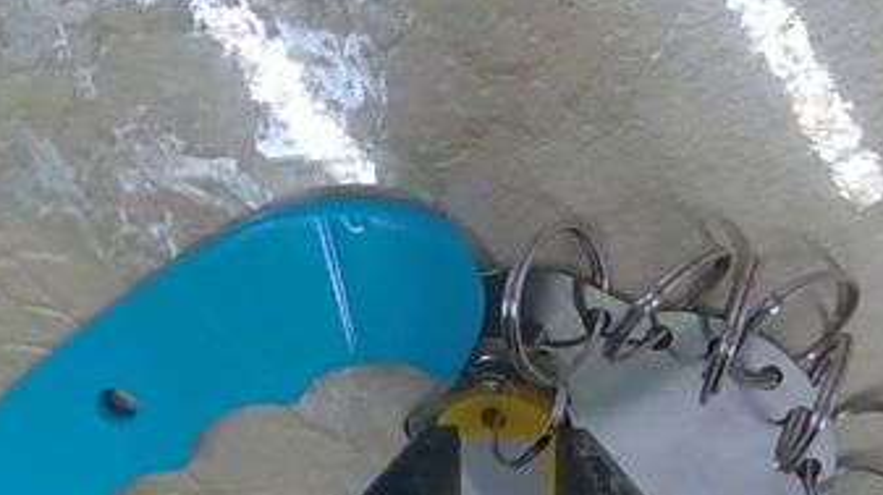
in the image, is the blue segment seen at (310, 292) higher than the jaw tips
yes
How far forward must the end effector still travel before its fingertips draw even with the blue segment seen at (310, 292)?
about 0.7 inches
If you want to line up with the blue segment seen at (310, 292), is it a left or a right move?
left
